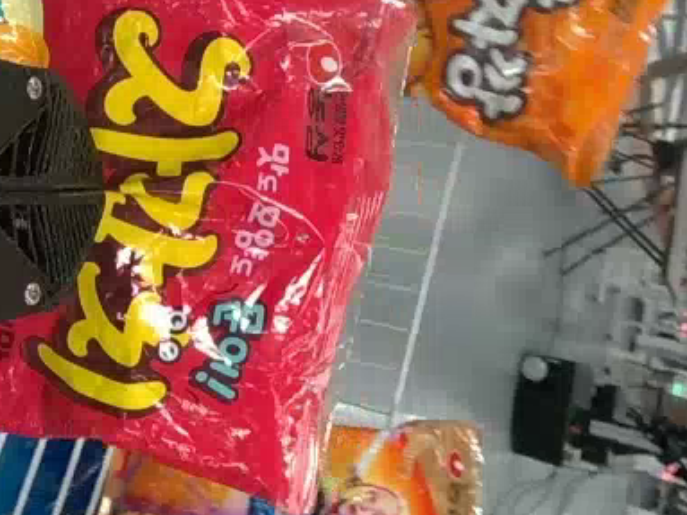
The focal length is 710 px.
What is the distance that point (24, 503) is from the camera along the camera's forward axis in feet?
1.488

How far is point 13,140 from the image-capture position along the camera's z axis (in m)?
0.137

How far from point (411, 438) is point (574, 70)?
236 millimetres

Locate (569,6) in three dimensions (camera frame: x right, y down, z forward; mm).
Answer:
(137, -152, 415)

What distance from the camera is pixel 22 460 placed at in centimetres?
46.9

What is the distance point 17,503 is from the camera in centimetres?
45.4

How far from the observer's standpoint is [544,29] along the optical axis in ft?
1.362

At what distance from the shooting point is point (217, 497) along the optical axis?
37.8cm

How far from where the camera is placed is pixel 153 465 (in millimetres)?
385

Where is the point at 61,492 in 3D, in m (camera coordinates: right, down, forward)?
(-0.173, 0.144, 0.446)

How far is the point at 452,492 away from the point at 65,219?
322 millimetres

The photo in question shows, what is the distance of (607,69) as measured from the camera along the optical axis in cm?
41.5

